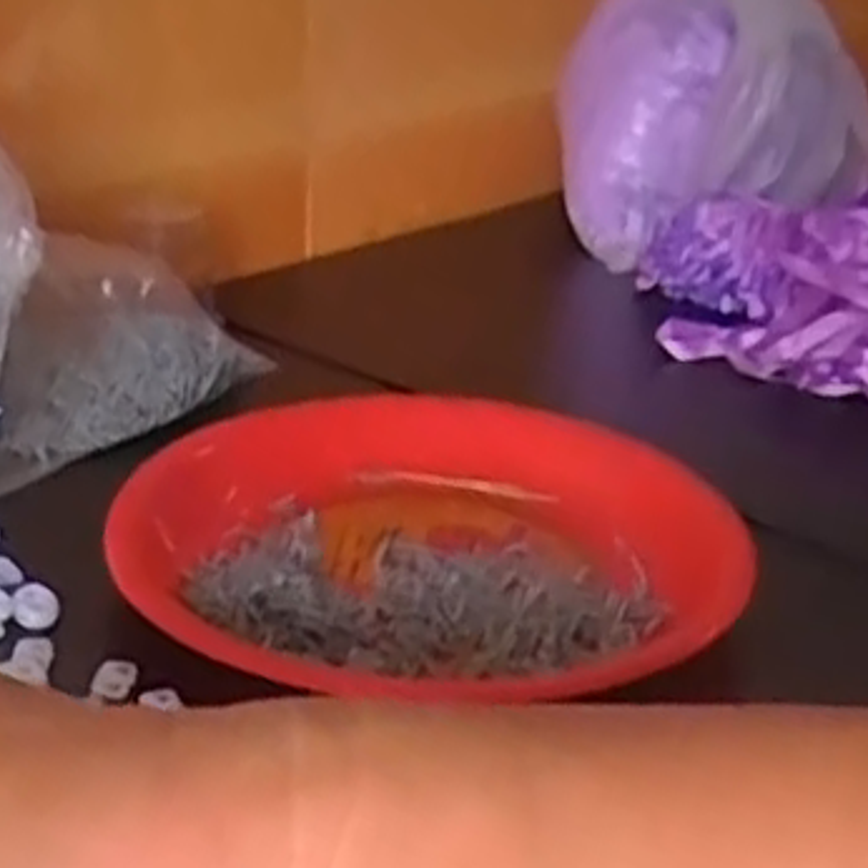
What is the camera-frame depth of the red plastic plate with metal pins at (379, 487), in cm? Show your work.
Edge pixels: (102, 533), (758, 572)
Real size across the view ≈ 24.2 cm
Size in pixels = sqrt((758 - 102)^2 + (572 - 533)^2) = 657 px
Focal length ≈ 1470 px
Distance = focal length * real size / size in pixels = 1470 * 24.2 / 657 = 54.1 cm
